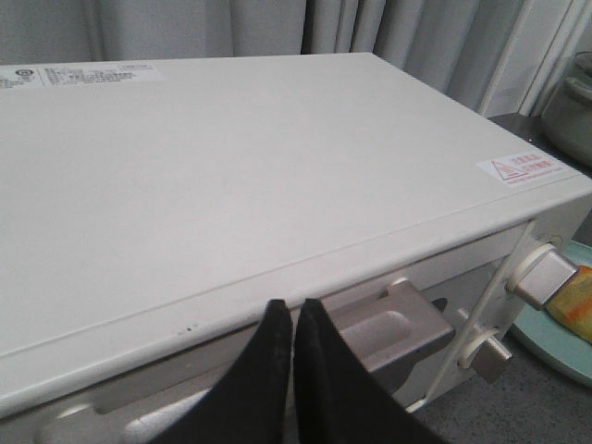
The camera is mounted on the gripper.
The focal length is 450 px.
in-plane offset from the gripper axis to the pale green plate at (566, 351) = 23.9 cm right and 19.0 cm down
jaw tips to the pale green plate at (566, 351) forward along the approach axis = 23.0 cm
